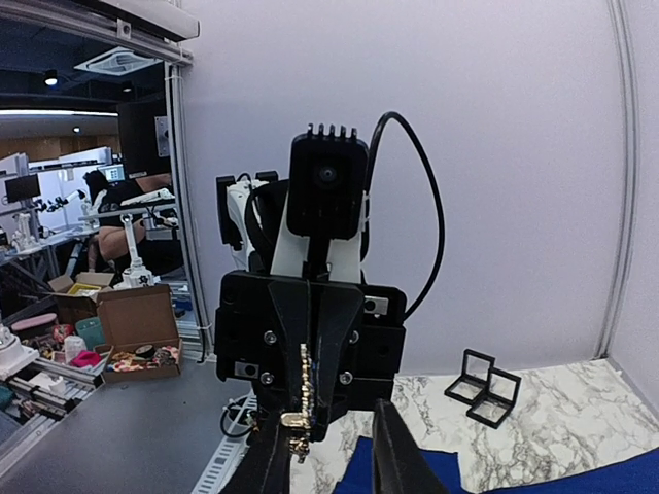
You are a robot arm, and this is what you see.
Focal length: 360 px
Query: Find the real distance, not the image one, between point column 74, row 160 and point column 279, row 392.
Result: Estimated: 435.4 centimeters.
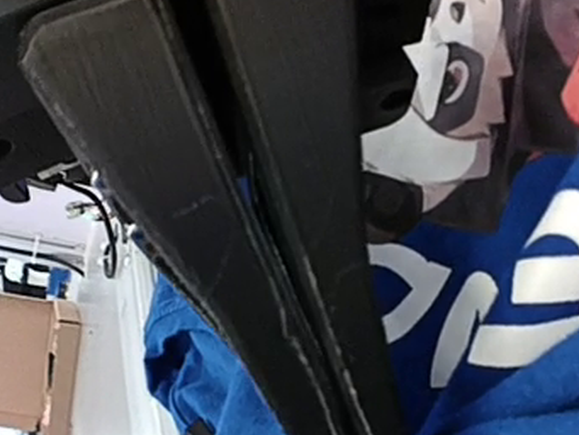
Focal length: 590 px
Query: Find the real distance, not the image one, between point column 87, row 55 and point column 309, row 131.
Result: Estimated: 3.0 centimeters.
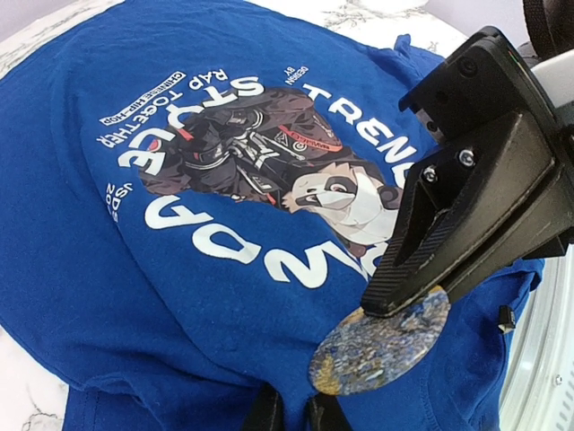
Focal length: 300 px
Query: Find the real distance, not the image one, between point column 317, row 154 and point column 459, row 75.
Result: Estimated: 13.5 centimeters.
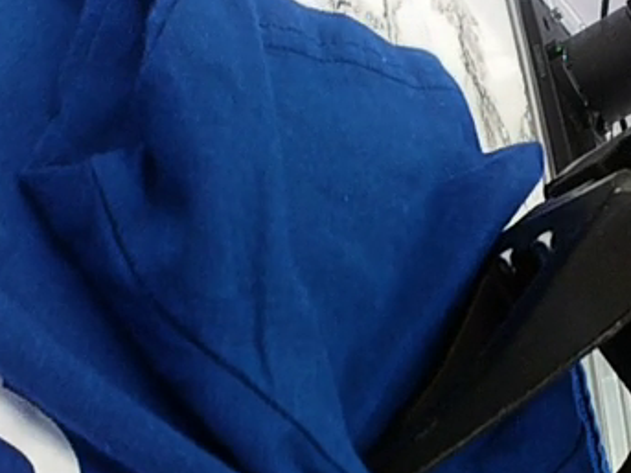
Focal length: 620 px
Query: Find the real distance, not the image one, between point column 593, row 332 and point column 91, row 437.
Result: Estimated: 8.8 centimeters.
